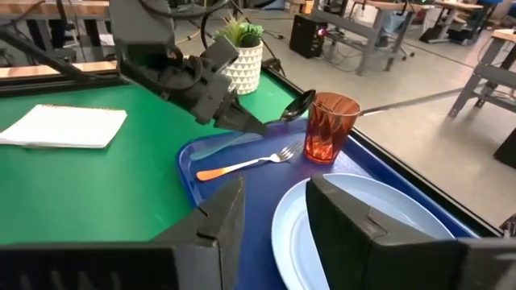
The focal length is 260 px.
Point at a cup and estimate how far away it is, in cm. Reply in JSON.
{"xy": [326, 111], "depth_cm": 44.0}
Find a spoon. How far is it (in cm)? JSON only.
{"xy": [296, 108], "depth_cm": 39.1}
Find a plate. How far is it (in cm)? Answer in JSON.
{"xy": [300, 267], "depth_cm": 32.8}
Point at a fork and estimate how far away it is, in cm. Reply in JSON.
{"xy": [285, 154], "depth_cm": 51.2}
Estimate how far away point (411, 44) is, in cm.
474.9
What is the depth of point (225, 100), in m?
0.30
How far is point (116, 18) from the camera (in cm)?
24.4
